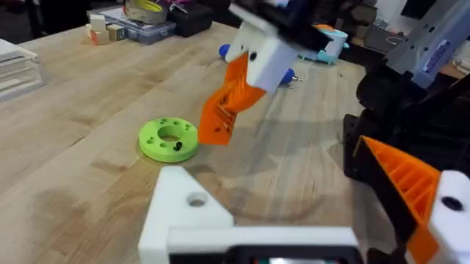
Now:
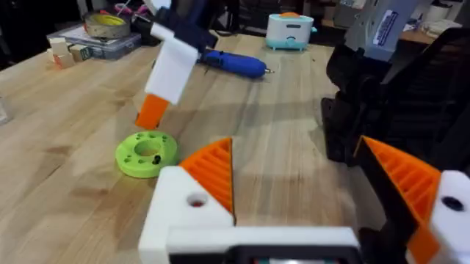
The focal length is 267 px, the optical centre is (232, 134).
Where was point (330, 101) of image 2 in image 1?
[353, 118]
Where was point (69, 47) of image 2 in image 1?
[107, 25]
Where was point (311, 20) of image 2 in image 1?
[345, 36]
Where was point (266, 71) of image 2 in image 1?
[294, 78]
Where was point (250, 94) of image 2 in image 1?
[274, 98]
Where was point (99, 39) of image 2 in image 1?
[136, 23]
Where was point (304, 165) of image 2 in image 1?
[320, 177]
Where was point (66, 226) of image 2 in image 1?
[84, 194]
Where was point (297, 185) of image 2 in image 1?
[310, 195]
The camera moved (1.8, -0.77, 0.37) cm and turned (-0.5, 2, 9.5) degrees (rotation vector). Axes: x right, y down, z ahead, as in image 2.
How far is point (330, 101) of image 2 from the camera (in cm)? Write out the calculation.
In image 1: (353, 118)
Lens distortion: small
With the camera's turn undone = (353, 118) rotated by (0.5, -2, -9.5) degrees = (338, 97)
Shift in x = 338 − 330 = 8 px, too small to triangulate
Depth by eye ≈ 56.8 cm
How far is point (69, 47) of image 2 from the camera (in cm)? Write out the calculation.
In image 1: (107, 25)
Lens distortion: small
With the camera's turn undone = (107, 25) rotated by (0.5, -2, -9.5) degrees = (78, 44)
Shift in x = 78 − 69 = 9 px, too small to triangulate
Depth by eye ≈ 64.6 cm
